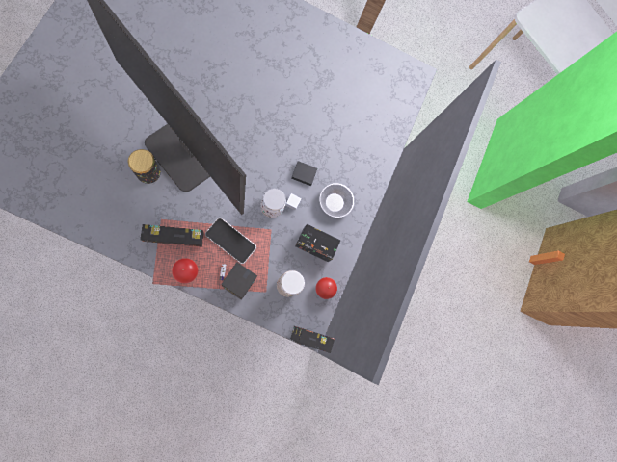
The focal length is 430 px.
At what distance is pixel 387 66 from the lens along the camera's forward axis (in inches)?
60.98

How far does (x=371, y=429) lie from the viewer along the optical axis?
2.09 m

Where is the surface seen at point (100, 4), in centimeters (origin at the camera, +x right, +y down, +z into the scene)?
(-43.9, -48.0, 90.3)

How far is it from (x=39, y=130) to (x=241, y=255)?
729 millimetres

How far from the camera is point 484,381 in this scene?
2223 mm

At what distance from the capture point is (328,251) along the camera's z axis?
131.9 cm

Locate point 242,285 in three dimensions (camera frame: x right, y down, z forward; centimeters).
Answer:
(-17.6, 14.5, 114.0)

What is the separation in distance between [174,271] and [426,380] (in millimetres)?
1505

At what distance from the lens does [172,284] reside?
1.29 metres

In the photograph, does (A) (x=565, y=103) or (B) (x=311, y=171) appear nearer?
(B) (x=311, y=171)

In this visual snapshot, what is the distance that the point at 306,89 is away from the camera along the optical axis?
1.48m

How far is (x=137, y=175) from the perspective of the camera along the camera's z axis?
49.76 inches

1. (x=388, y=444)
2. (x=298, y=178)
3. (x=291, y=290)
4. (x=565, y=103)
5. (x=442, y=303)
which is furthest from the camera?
(x=442, y=303)

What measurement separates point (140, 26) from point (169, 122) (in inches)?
18.71

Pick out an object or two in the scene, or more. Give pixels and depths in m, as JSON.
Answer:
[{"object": "box", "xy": [304, 173], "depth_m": 1.402}, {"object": "monitor", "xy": [175, 116], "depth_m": 1.049}, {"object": "jar", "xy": [273, 202], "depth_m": 1.287}, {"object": "bowl", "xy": [336, 200], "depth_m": 1.422}]

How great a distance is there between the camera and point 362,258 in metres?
2.00

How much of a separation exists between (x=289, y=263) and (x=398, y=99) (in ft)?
2.33

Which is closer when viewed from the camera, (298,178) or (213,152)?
(213,152)
